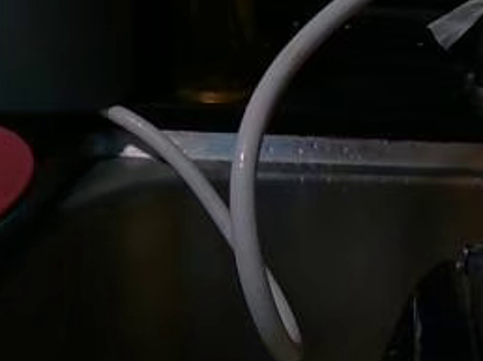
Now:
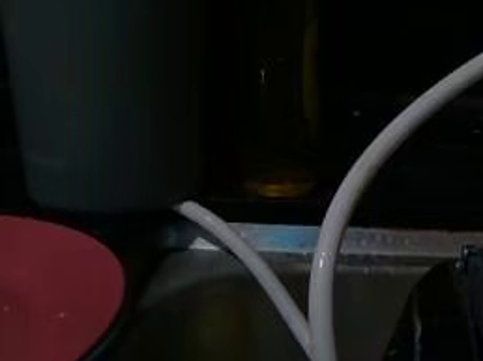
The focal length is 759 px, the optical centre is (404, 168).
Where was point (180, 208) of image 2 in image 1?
[108, 113]
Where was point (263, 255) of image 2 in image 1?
[196, 162]
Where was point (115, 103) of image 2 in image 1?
out of view
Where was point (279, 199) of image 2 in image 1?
[214, 105]
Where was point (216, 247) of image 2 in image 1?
[146, 155]
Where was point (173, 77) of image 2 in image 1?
out of view
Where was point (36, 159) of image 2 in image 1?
out of view
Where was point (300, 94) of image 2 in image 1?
out of view
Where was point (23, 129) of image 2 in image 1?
out of view
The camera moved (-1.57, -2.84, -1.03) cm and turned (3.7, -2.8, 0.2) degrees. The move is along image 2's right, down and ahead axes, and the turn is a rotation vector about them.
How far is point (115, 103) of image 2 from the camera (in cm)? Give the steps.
Match in image 1: out of view, so can't triangulate
Estimated depth ≈ 43.6 cm
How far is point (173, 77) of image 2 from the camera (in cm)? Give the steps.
Match in image 1: out of view, so can't triangulate
Estimated depth ≈ 45.2 cm
